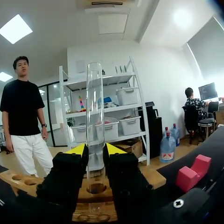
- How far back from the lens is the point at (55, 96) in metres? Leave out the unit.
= 2.94
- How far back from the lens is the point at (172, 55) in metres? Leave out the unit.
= 1.93
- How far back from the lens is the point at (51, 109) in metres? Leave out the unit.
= 2.93
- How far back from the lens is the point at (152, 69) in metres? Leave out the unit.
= 1.91
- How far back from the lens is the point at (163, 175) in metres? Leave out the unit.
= 0.18
